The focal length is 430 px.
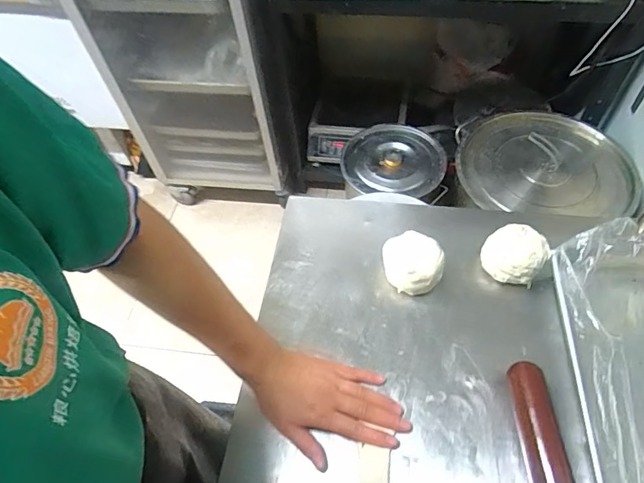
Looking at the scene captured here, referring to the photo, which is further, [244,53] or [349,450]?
[244,53]

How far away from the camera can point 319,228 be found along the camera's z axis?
657 millimetres

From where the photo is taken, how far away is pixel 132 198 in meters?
0.33

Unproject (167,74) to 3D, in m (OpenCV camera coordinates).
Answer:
(-0.476, -0.516, 1.360)

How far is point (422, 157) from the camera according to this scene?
135.1cm

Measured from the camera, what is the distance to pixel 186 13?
1154mm

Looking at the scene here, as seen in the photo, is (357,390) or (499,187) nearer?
(357,390)

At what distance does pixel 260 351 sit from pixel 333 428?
0.375 feet

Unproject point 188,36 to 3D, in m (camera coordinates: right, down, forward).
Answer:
(-0.373, -0.570, 1.223)

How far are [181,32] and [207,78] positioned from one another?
0.15 m

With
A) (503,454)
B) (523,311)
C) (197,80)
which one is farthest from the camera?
(197,80)

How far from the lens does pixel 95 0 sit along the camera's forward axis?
1.17 m

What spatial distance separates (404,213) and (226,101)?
0.94 meters

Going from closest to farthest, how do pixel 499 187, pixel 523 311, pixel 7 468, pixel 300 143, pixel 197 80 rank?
pixel 7 468, pixel 523 311, pixel 499 187, pixel 197 80, pixel 300 143

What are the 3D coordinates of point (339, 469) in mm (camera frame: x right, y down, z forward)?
(26, 348, 661)

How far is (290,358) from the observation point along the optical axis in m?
0.48

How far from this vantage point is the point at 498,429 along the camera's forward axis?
46.3 cm

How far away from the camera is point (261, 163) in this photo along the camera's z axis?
1557 mm

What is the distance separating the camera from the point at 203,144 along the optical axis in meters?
1.57

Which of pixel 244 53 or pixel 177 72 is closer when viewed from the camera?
pixel 244 53

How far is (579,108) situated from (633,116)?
0.15 metres

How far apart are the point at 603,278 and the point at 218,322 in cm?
46.8

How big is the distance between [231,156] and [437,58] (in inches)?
36.01
